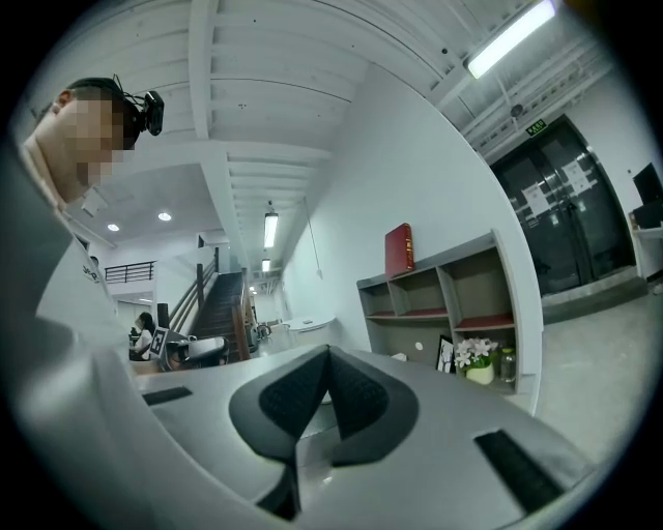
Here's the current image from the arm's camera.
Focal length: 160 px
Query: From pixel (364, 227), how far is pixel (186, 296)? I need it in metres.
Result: 3.98 metres
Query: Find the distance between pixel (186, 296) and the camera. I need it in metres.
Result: 2.76 metres
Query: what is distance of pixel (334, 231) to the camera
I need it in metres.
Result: 1.61 metres
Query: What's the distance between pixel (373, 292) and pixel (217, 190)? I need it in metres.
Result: 1.91 metres
